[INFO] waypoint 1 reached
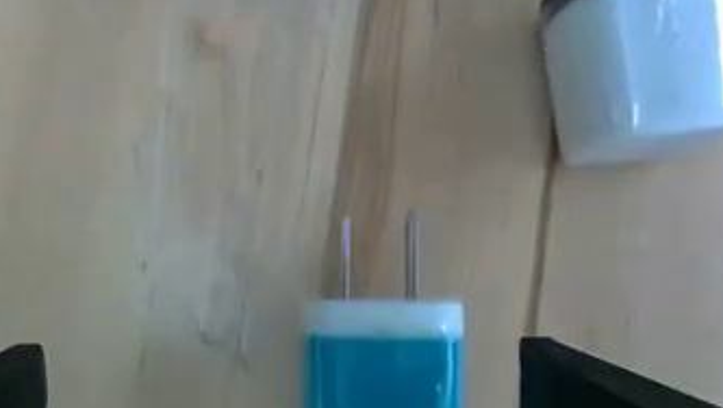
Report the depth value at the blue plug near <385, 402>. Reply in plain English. From the lens, the blue plug near <385, 402> is about 12.9 centimeters away.
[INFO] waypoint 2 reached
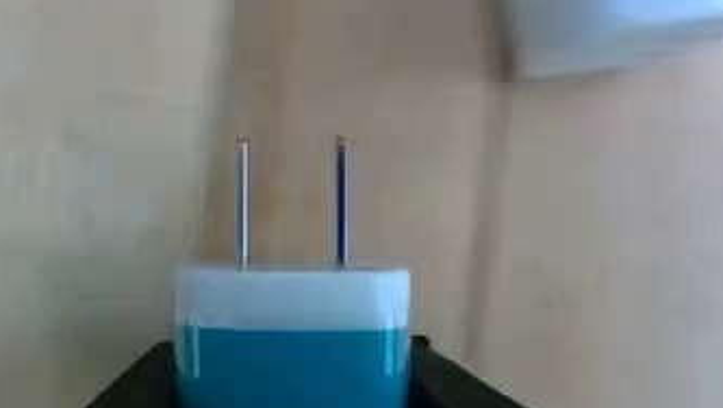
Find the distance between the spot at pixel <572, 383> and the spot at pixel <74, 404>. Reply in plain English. As the crow flies, the spot at pixel <572, 383> to the spot at pixel <74, 404> is 8.6 centimeters.
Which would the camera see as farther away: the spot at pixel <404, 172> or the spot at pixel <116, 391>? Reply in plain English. Comparing the spot at pixel <404, 172> with the spot at pixel <116, 391>, the object at greater depth is the spot at pixel <404, 172>.
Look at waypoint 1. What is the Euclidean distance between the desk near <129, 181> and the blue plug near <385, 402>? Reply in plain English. Going straight from the desk near <129, 181> to the blue plug near <385, 402> covers 7.8 centimeters.
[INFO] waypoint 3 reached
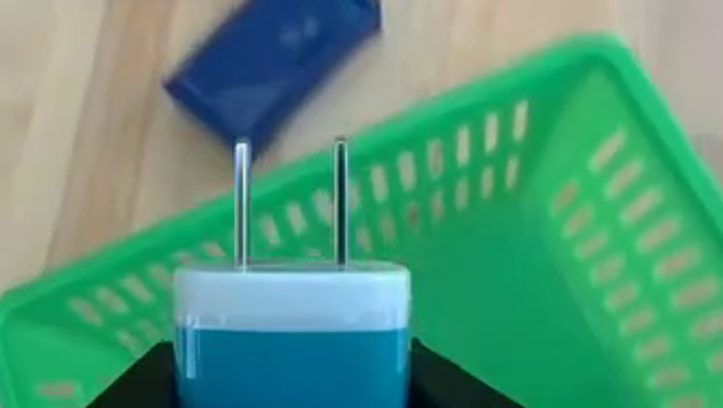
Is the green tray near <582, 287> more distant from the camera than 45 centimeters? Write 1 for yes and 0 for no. 0
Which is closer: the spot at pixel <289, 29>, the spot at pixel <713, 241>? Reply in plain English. Between the spot at pixel <289, 29> and the spot at pixel <713, 241>, the one closer to the camera is the spot at pixel <713, 241>.
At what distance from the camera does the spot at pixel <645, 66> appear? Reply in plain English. Looking through the camera, the spot at pixel <645, 66> is about 23.0 centimeters away.
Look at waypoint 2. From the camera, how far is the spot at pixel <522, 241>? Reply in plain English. The spot at pixel <522, 241> appears at a camera distance of 12.7 centimeters.
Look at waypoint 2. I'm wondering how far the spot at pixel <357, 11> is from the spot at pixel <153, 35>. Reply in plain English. The distance of the spot at pixel <153, 35> from the spot at pixel <357, 11> is about 3.5 centimeters.
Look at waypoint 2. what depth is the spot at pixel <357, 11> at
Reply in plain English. The z-distance from the camera to the spot at pixel <357, 11> is 12.3 centimeters.
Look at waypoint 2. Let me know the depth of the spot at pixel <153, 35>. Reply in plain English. In camera coordinates, the spot at pixel <153, 35> has a depth of 11.7 centimeters.
